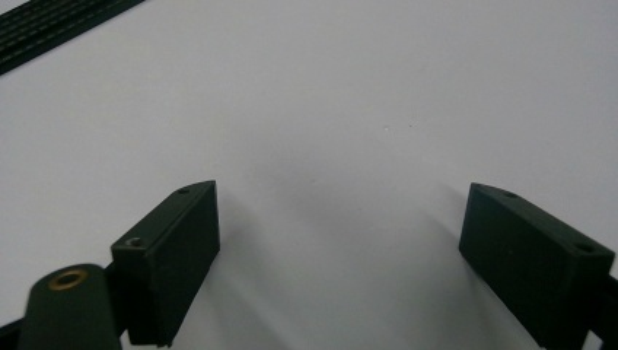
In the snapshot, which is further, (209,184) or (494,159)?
(494,159)

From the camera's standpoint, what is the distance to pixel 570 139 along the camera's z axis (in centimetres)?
12.7

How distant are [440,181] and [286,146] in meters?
0.06

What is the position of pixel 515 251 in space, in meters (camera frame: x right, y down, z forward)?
(0.047, 0.018, 0.072)

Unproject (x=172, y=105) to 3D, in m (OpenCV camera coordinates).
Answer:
(-0.057, -0.029, 0.132)

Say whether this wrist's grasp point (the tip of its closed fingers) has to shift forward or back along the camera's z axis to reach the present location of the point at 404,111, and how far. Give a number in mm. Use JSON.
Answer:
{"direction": "forward", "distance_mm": 20}

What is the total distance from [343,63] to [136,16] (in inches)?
4.24

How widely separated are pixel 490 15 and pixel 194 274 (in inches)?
7.15

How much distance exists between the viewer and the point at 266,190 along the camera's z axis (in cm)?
11.5

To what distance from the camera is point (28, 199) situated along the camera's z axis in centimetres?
11.3

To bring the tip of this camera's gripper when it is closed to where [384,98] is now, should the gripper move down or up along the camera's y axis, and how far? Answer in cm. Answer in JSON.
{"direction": "up", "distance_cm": 3.9}

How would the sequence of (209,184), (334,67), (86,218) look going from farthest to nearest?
(334,67) > (86,218) > (209,184)

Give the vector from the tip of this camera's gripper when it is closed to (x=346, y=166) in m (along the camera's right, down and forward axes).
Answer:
(0.005, -0.009, 0.007)

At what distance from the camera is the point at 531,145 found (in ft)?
0.41

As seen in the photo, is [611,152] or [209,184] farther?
[611,152]

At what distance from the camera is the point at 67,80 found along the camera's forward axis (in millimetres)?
138

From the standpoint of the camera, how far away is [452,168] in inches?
4.71

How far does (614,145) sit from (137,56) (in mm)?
206

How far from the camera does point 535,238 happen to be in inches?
2.63

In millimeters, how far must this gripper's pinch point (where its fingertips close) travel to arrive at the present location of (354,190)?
8

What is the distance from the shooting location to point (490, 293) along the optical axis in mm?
83

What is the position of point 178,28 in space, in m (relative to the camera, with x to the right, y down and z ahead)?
(-0.064, -0.072, 0.154)

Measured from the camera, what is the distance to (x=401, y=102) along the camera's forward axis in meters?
0.13

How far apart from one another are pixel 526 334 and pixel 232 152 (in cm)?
10.6

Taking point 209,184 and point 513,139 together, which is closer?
point 209,184

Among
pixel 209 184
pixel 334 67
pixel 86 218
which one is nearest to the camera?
pixel 209 184

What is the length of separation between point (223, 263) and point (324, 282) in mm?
33
